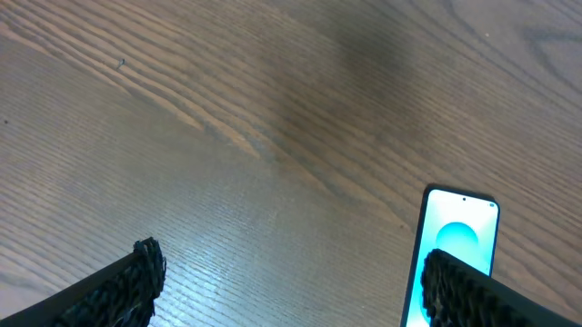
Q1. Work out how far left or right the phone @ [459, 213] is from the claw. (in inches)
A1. Right: 6.4 in.

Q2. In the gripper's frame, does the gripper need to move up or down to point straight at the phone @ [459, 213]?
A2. Down.

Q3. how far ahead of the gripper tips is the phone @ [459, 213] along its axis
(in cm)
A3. 16.5 cm.

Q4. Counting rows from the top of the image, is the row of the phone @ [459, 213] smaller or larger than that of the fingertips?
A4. Smaller.

